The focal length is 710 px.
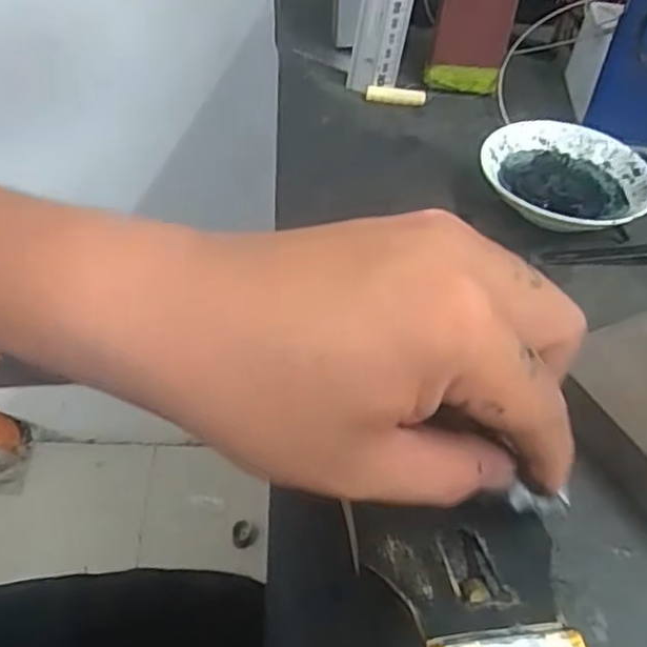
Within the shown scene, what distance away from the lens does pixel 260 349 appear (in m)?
0.188

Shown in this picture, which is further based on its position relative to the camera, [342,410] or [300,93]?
[300,93]

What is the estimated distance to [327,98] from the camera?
0.543m

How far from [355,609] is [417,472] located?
0.324 feet

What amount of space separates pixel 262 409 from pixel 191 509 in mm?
984

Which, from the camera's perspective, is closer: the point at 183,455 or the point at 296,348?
the point at 296,348

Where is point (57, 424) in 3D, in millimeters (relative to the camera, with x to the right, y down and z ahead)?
(-437, 167, 1152)

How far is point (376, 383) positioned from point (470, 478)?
5.5 cm

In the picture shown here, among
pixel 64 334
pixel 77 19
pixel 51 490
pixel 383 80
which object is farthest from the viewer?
pixel 51 490

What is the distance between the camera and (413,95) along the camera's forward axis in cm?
52.8

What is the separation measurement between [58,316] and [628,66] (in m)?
0.422

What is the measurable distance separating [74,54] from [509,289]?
0.772 m

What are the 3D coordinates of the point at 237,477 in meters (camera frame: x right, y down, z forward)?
(-0.140, 0.250, 1.137)

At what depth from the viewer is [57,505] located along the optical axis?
112.9 centimetres

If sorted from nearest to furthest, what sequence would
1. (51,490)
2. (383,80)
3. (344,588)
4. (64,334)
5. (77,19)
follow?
(64,334)
(344,588)
(383,80)
(77,19)
(51,490)

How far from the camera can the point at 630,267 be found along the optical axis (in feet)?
1.399

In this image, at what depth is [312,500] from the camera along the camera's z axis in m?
0.292

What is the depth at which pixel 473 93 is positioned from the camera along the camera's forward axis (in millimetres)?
545

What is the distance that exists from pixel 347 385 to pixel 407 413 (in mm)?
19

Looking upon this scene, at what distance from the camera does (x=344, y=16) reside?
1.828ft

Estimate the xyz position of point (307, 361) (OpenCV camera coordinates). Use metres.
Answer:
(-0.004, 0.010, 0.184)

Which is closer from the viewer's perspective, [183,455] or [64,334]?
[64,334]

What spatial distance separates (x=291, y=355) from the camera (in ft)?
0.609
